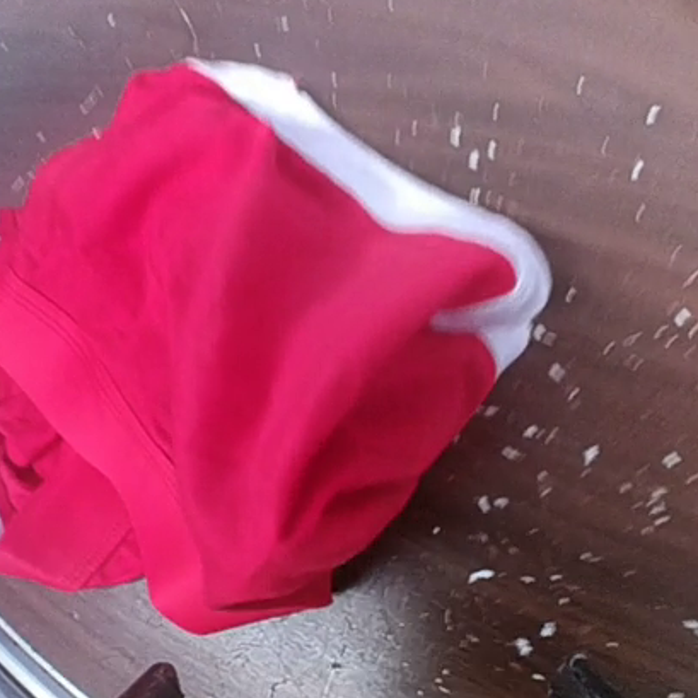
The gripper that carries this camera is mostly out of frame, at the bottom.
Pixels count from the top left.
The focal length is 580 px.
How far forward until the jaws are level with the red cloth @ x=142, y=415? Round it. 8 centimetres forward.
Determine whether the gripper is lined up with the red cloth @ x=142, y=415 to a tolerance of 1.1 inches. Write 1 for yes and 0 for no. 0
